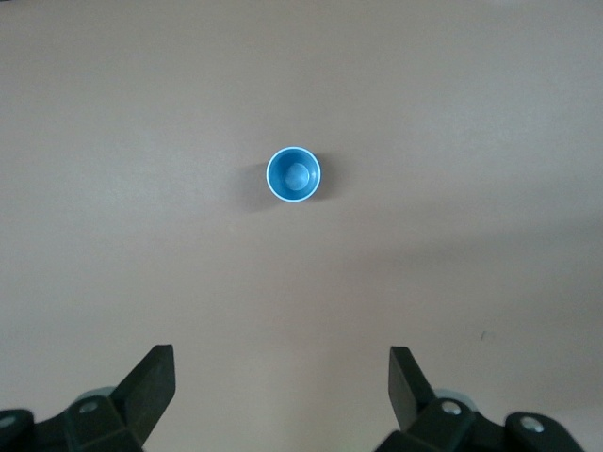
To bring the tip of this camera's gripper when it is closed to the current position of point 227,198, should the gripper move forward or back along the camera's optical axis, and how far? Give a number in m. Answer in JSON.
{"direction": "forward", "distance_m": 0.459}

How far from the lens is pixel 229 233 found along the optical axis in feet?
2.07

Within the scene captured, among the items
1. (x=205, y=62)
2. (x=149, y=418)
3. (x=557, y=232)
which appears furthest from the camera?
(x=557, y=232)

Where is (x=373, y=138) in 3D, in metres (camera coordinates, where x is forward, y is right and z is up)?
(0.617, 0.117, 0.154)

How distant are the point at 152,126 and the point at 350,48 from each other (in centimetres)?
35.5

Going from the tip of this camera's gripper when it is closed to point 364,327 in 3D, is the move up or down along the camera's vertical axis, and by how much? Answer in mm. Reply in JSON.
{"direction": "down", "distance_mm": 112}

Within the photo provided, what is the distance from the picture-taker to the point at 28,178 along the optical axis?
2.012 ft

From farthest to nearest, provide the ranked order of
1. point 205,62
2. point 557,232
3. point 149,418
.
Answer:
point 557,232 → point 205,62 → point 149,418

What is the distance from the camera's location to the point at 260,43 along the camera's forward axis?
597 mm

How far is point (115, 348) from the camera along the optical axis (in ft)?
2.13

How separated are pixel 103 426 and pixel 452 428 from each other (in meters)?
0.10

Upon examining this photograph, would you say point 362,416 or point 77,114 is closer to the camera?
point 77,114

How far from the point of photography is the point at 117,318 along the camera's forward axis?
2.109 feet

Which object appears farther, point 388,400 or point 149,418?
point 388,400

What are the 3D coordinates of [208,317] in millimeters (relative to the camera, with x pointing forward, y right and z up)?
(646, -170, -156)

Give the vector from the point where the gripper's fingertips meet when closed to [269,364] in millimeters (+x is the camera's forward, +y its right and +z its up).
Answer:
(494, -52, -181)

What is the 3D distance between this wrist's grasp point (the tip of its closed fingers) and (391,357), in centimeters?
4.9

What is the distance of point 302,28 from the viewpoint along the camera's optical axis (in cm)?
59.6

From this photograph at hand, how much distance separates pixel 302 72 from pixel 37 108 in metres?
0.45

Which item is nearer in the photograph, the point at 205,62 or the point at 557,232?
the point at 205,62

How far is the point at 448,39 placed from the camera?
0.60 m

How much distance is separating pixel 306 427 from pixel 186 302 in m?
0.32

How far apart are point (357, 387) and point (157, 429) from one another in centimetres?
37.6

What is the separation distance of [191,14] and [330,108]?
272mm

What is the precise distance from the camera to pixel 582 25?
0.60m

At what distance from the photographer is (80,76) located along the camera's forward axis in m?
0.60

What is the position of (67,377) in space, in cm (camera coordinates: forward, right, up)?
(65.3, -42.8, -26.6)
